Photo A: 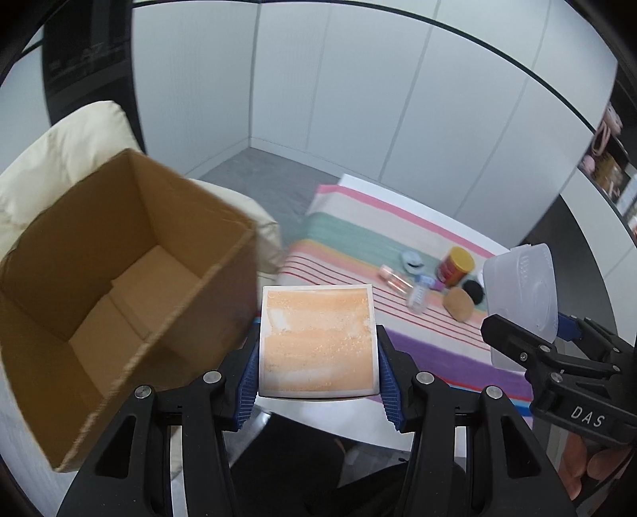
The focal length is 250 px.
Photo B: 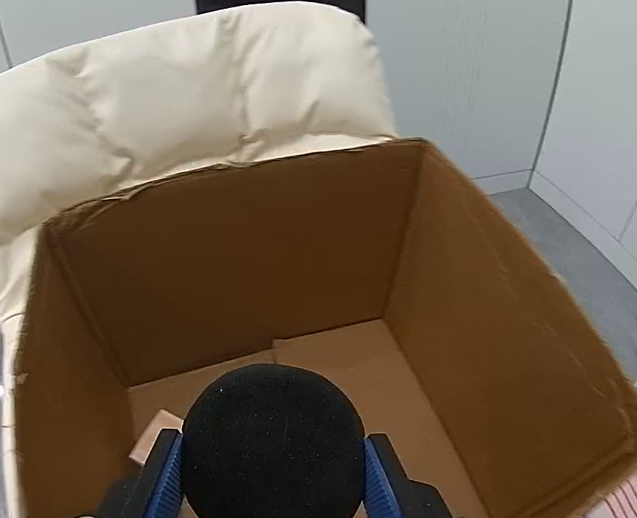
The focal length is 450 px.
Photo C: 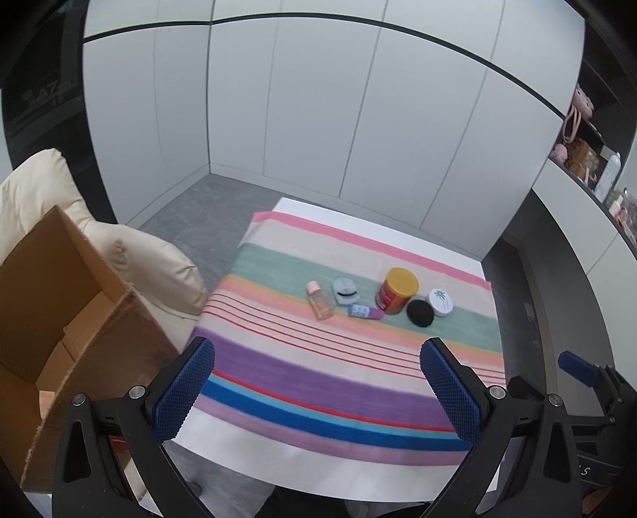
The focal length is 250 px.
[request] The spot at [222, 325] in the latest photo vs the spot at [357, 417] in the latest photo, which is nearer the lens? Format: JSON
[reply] {"result": "spot at [357, 417] in the latest photo"}
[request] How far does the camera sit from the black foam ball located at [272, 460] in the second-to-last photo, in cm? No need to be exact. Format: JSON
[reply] {"result_cm": 11}
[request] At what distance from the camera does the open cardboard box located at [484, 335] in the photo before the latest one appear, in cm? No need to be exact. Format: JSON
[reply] {"result_cm": 32}
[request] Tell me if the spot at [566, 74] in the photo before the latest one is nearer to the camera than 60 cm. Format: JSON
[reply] {"result": false}
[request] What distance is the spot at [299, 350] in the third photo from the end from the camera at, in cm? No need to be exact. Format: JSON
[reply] {"result_cm": 10}
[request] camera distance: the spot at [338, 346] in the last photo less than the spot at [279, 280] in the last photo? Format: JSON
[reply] {"result": true}
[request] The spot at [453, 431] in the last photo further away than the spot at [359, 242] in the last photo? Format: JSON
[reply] {"result": false}
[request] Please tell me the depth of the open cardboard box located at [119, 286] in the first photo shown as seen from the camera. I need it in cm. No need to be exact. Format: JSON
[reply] {"result_cm": 33}
